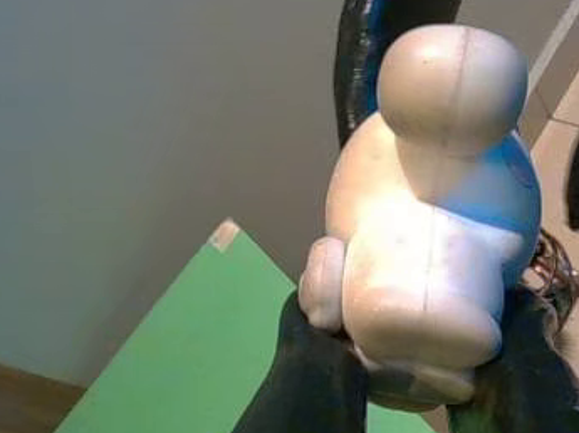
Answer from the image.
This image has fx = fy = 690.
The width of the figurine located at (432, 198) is 3cm.
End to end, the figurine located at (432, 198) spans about 4cm.
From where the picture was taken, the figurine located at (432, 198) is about 8cm away.
